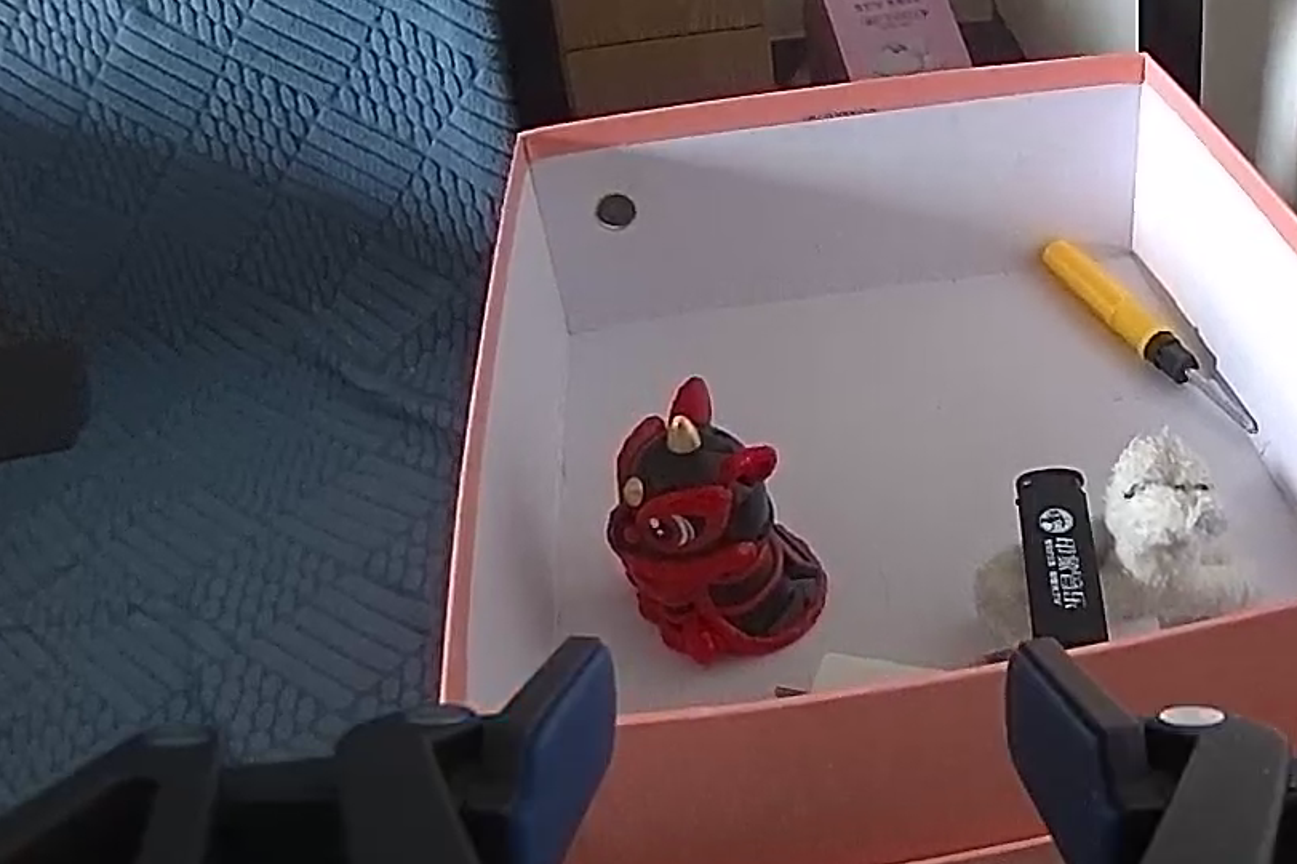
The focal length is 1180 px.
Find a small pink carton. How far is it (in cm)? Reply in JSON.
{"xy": [878, 12], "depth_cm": 143.9}
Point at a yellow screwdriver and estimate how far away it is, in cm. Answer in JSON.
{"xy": [1142, 338], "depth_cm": 53.8}
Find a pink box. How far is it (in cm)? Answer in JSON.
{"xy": [845, 788], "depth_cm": 29.2}
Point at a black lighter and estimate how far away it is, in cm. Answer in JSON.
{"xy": [1061, 556], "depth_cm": 38.1}
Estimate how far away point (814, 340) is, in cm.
57.6
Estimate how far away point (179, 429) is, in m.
0.569
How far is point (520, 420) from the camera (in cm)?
43.5
